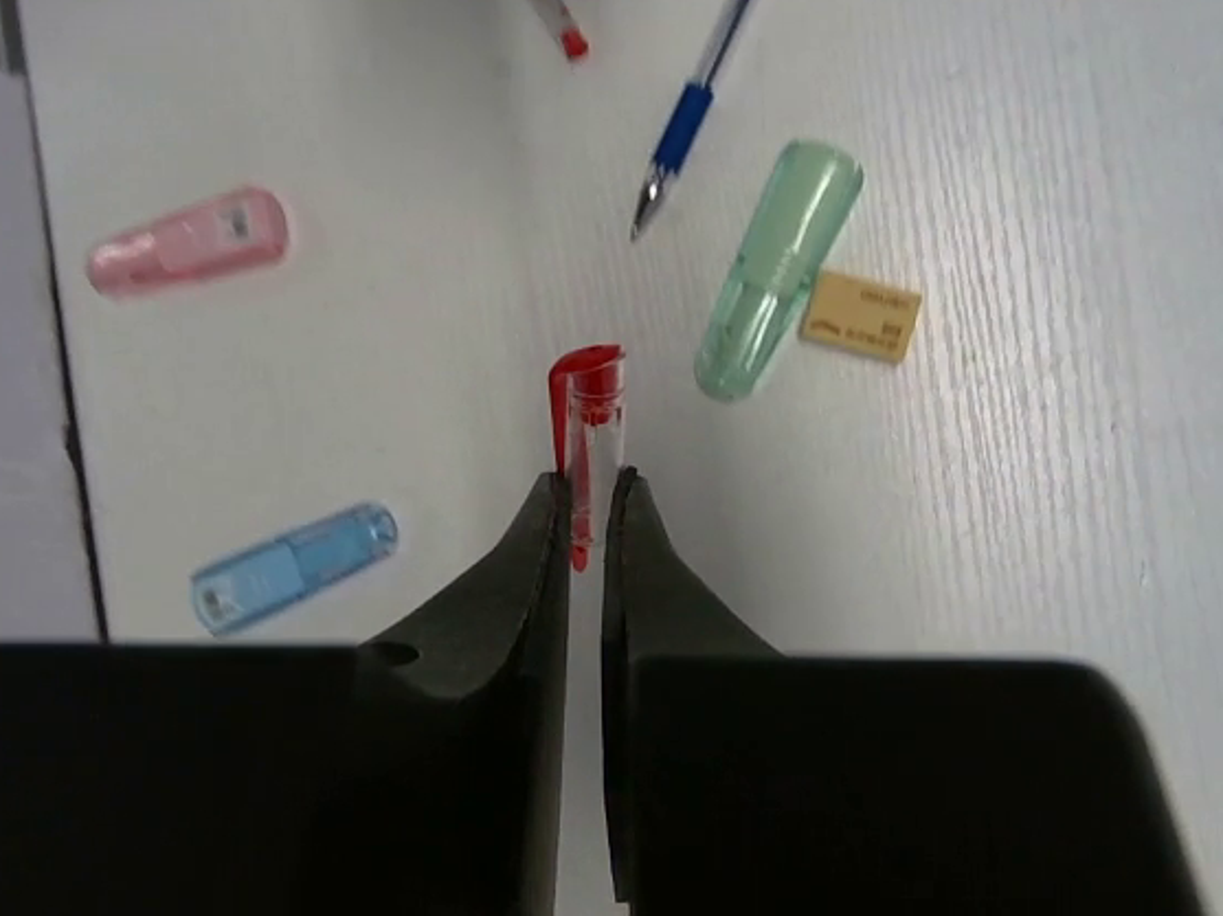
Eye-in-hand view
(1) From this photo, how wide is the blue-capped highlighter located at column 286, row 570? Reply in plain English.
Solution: The blue-capped highlighter located at column 286, row 570: about 2.4 centimeters.
